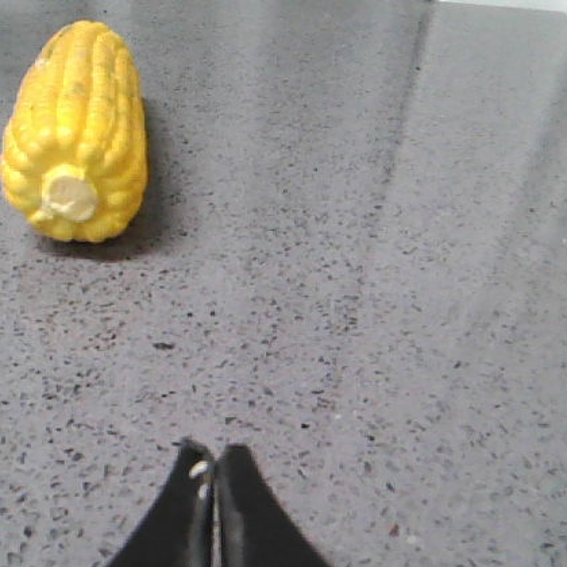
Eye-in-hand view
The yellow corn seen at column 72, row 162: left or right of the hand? Confirmed: left.
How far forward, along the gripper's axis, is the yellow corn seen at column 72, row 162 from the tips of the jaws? Something like 4.6 inches.
